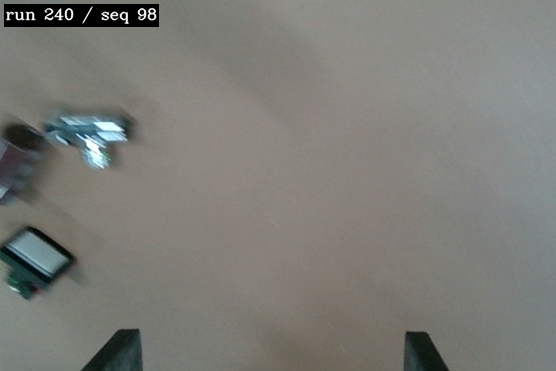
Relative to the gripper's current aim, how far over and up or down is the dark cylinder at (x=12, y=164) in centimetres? Left by 20.4 cm and up by 6.5 cm
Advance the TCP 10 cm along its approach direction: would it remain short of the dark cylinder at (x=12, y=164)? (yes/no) Yes
